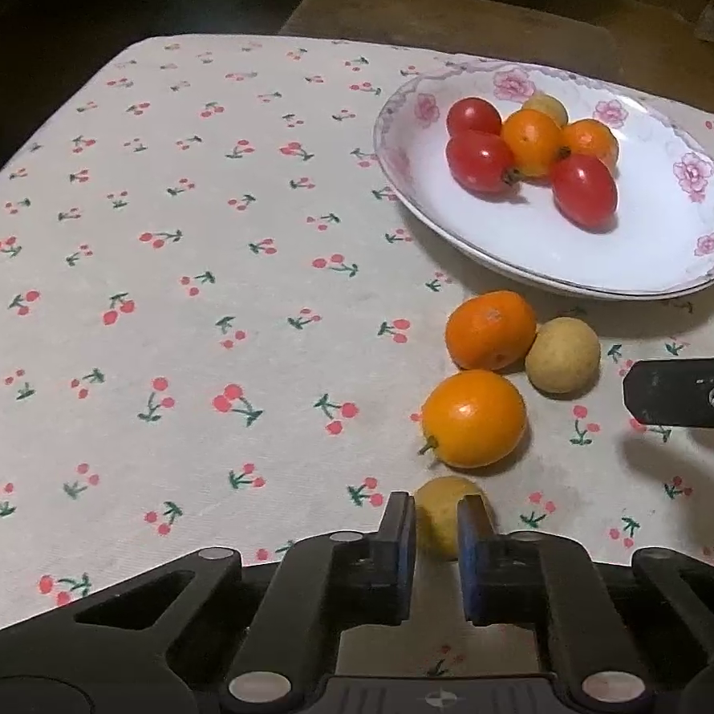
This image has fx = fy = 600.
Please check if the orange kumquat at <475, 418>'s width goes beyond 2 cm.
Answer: yes
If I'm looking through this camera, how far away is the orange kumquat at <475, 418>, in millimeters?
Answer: That's 194 mm.
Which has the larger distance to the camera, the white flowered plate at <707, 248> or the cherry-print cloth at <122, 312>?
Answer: The white flowered plate is the more distant one.
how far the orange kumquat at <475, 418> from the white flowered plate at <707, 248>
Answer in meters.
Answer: Roughly 0.159 m in a straight line.
